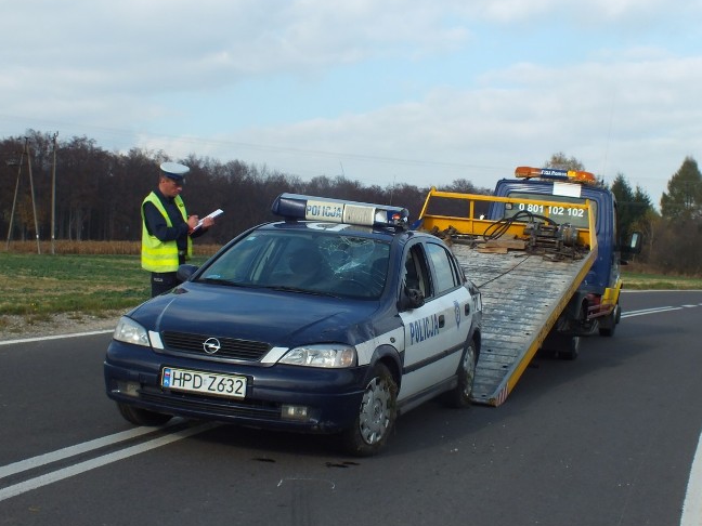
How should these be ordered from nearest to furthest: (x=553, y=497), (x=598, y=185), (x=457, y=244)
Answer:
1. (x=553, y=497)
2. (x=457, y=244)
3. (x=598, y=185)

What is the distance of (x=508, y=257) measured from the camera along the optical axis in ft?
42.9

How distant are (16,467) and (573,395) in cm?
630

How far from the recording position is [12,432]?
22.1 feet

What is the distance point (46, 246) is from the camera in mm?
72591

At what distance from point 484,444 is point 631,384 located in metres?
4.61

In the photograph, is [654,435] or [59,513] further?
[654,435]

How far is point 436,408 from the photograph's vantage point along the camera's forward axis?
9.03m

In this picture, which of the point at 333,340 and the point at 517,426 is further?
the point at 517,426

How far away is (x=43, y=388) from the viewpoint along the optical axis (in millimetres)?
8489

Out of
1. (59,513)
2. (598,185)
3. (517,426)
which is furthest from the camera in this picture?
(598,185)

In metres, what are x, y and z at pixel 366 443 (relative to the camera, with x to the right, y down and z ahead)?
(0.11, 1.21, 6.67)

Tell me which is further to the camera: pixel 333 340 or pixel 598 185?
pixel 598 185

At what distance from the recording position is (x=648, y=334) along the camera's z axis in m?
18.4

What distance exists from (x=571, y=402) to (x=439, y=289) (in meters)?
2.45

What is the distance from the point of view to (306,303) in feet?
22.7

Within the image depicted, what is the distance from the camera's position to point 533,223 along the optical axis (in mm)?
13755

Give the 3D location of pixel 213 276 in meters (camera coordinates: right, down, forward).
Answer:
(-1.06, 0.10, 7.69)

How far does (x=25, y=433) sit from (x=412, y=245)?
3.30 meters

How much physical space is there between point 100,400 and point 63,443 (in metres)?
1.54

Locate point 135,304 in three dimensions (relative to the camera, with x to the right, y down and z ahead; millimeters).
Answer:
(-3415, 662, 15811)

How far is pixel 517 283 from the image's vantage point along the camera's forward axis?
11989 millimetres

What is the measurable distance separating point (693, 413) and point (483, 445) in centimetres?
331
